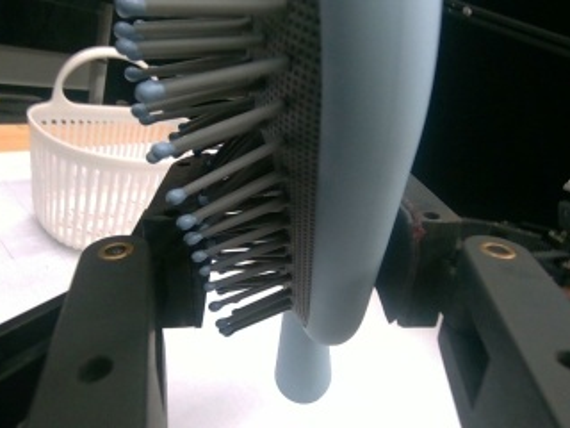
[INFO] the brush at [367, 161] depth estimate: 6.4 cm.
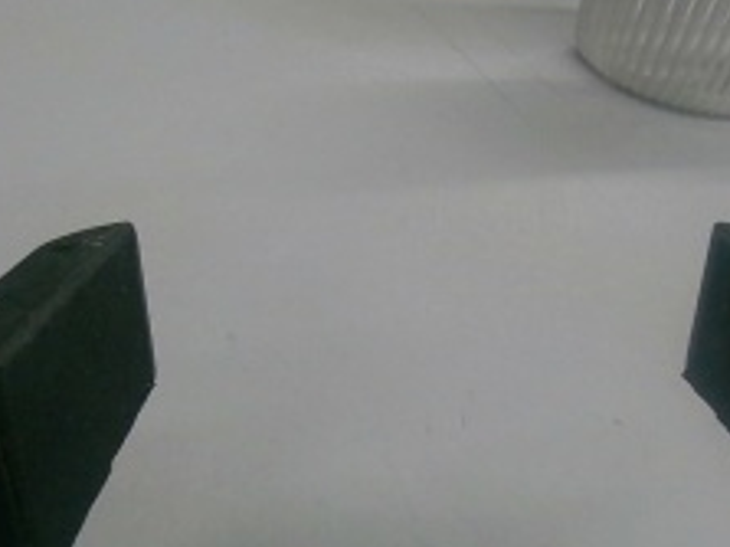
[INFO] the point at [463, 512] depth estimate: 15.6 cm.
